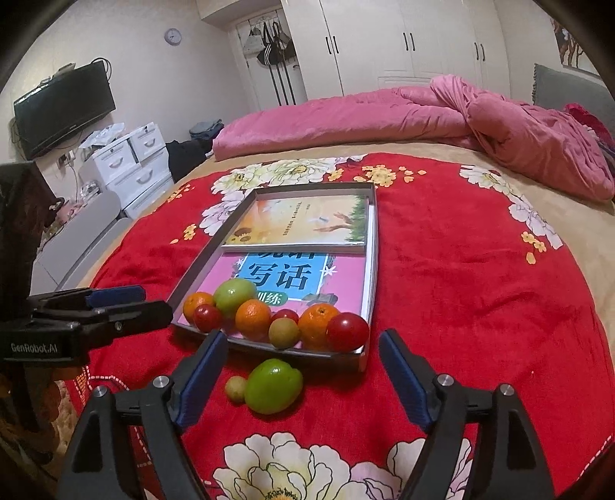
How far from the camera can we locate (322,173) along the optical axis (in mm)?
467

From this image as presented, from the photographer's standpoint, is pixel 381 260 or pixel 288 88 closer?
pixel 381 260

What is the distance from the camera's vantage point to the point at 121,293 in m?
0.16

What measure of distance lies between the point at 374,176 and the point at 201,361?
16.94 inches

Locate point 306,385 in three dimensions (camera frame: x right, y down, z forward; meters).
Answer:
(0.001, 0.099, 0.184)

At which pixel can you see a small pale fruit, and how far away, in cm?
(235, 389), 18.2 cm

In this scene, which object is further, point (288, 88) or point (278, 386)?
point (288, 88)

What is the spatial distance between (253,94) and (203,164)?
271.7 cm

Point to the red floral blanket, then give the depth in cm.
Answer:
(481,308), 19.1 cm

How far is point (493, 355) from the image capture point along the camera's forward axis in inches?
5.86

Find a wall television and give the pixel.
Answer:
(63, 110)

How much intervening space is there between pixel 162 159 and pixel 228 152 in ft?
3.00

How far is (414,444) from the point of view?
12.0cm

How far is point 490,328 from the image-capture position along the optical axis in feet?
0.56

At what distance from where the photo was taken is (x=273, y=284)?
273 millimetres

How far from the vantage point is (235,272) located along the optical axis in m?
0.30

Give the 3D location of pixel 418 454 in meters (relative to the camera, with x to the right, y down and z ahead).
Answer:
(0.081, 0.131, 0.114)

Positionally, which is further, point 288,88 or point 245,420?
point 288,88

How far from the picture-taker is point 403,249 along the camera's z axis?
0.27 m

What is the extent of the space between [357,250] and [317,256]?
0.164 ft
